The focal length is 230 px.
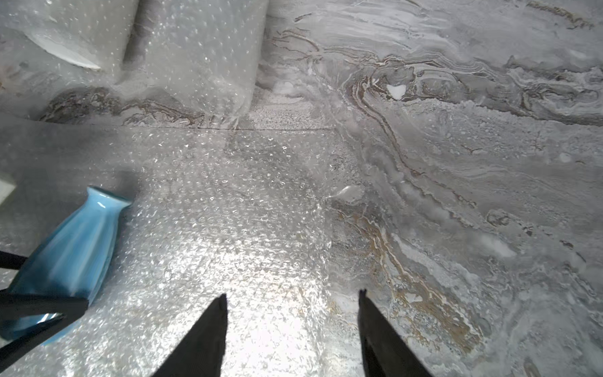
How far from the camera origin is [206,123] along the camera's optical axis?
0.265m

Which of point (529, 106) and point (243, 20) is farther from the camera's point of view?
point (529, 106)

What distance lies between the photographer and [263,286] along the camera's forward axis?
231 mm

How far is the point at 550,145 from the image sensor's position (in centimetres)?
25.0

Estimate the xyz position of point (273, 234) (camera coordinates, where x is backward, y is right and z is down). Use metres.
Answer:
(-0.240, -0.030, 0.045)

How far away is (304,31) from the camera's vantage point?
0.286m

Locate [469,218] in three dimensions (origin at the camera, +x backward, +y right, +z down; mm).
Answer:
(-238, 172, 28)

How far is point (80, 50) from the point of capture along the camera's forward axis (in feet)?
0.731

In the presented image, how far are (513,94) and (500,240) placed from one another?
15.7cm

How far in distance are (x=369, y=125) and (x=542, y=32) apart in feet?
0.787

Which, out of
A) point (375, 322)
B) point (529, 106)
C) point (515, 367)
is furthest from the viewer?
point (529, 106)

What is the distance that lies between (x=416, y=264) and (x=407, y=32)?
0.257 meters

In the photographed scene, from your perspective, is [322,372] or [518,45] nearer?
[322,372]

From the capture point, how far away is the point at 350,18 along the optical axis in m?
0.288

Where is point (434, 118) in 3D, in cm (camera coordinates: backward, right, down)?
(-26.0, 15.0, -7.4)

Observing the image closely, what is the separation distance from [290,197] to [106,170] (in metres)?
0.217

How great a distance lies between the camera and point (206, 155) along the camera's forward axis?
25.8cm

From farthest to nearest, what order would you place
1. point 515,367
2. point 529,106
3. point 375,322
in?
point 529,106 > point 515,367 > point 375,322

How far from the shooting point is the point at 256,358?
21.9 centimetres

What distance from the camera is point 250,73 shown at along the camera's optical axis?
22.7cm

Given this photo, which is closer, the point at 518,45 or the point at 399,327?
the point at 399,327

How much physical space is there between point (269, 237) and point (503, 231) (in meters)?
0.238

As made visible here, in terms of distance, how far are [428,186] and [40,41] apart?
1.389 ft
